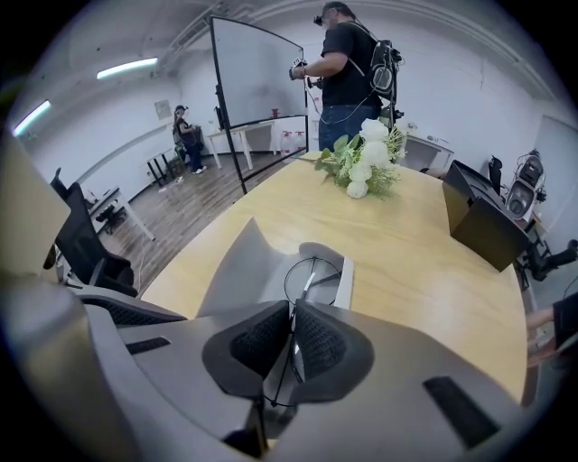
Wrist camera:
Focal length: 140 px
Point (348, 178) and point (262, 179): how much farther off is the second one (centimetres)? Answer: 187
How far into the scene is point (193, 316), counting from the camera (centimetres)? Answer: 13
From the camera's point of view, is point (311, 146) more than 200 centimeters away? (yes/no) Answer: Yes.
Along the viewing direction, how far away is point (418, 230) (centimetres)? Answer: 17
